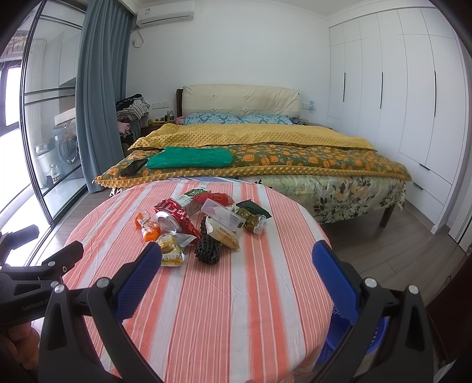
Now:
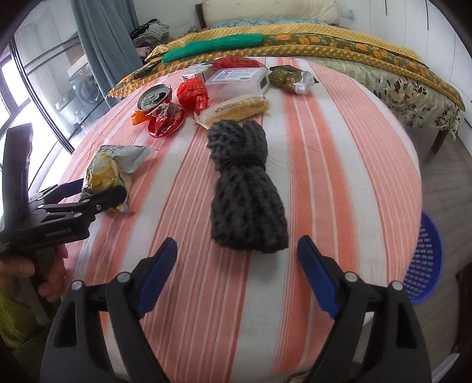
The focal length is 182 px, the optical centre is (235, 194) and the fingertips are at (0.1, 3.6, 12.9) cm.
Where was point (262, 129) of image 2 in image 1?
[230, 270]
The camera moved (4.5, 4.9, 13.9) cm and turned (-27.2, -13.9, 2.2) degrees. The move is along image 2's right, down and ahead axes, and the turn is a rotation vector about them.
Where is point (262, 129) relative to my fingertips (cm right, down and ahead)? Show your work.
In image 1: (230, 270)
Lens distortion: too large to triangulate
Depth by eye: about 15.3 cm
Right of the camera: about 2.4 cm
Down from the camera: about -5.8 cm
From the fingertips = (right, down, depth) - fingertips = (2.4, -5.8, 15.3) - (0.1, 3.6, 12.9) = (2.3, -9.4, 2.4) cm
Between the fingers? no
